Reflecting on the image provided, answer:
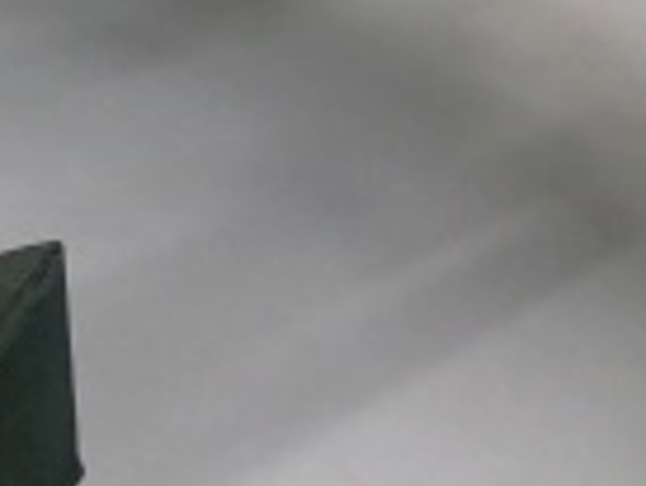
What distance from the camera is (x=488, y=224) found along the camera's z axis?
0.248 metres

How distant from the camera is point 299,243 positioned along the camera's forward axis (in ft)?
0.719

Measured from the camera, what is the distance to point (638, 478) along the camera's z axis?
22.6 cm

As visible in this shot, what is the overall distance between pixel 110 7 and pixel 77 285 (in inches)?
2.92

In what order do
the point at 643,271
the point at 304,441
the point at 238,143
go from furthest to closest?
1. the point at 643,271
2. the point at 238,143
3. the point at 304,441

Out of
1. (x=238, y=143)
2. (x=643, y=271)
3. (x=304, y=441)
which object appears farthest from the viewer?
(x=643, y=271)

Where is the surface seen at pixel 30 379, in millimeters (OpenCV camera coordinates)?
(-26, 12, 88)

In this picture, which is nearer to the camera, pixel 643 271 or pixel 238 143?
pixel 238 143

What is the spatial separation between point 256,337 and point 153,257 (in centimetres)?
2.6

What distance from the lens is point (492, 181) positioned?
0.257 m

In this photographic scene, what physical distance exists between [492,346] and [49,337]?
0.488 feet

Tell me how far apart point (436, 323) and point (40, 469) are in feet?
0.469

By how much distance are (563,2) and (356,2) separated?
0.078 metres

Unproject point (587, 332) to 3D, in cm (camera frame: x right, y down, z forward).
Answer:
(6.2, 2.1, 24.3)

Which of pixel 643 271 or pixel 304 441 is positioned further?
pixel 643 271

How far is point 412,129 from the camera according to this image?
255 millimetres

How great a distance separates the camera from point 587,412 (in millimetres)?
230

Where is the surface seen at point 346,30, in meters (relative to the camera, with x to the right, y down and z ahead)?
(0.006, -0.053, 0.264)

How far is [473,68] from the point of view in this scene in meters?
0.279

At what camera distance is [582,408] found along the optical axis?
0.230 metres

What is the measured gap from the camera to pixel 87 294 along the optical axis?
190 millimetres

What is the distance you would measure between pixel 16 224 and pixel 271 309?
0.052m
